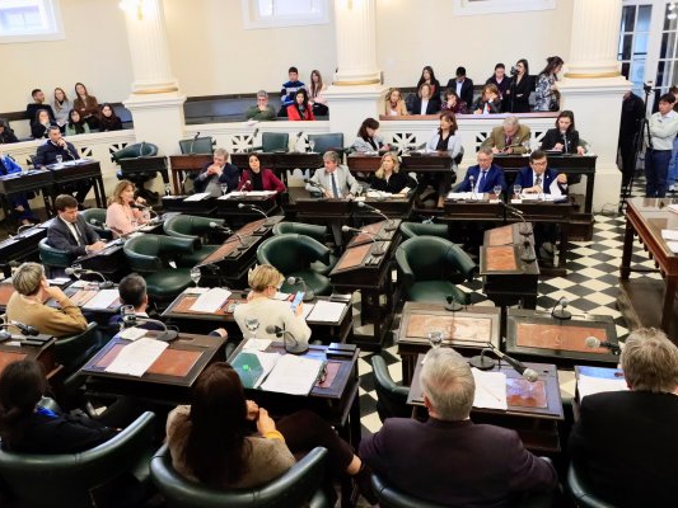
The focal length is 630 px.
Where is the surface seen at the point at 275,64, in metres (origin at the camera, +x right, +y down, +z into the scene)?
(-1.21, -3.62, 11.96)

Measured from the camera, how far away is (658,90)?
33.9ft

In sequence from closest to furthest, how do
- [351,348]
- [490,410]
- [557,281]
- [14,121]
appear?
[490,410] < [351,348] < [557,281] < [14,121]

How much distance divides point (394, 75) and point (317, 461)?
10.2 m

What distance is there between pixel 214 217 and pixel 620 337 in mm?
4324

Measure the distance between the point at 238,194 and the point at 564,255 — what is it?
3.54 metres

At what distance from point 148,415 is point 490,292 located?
2.63 metres

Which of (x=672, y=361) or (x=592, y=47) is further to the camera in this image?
(x=592, y=47)

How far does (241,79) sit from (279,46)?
995 mm

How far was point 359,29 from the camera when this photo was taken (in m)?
9.16

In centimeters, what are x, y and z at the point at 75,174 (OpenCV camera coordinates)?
(-366, -110, 866)

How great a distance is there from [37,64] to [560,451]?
37.4ft

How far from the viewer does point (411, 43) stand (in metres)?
11.3

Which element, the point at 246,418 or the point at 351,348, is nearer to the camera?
the point at 246,418

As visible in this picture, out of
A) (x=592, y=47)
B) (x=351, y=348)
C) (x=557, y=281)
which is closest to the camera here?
(x=351, y=348)

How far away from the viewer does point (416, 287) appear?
491 centimetres

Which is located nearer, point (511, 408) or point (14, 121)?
point (511, 408)

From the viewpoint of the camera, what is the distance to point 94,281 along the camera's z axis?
17.1ft

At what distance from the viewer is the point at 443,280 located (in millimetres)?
5080

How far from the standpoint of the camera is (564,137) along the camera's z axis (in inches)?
297

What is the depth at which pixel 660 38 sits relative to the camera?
10.1m

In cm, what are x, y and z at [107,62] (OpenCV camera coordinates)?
(-436, -361, 1177)

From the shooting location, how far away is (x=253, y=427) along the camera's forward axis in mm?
2666
